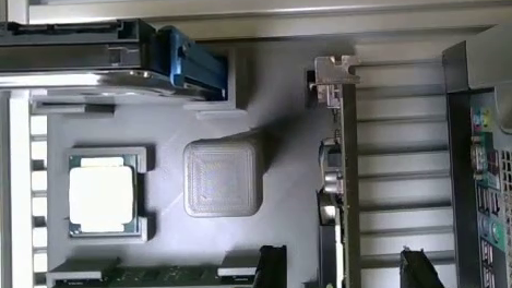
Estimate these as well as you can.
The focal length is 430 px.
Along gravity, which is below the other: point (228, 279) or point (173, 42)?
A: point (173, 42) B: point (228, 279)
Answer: B
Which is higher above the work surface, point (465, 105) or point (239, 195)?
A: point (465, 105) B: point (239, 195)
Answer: B
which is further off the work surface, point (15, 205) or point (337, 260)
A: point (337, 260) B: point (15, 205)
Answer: A
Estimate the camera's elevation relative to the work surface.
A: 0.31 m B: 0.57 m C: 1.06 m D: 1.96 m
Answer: A
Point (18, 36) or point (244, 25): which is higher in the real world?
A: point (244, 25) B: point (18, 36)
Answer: B
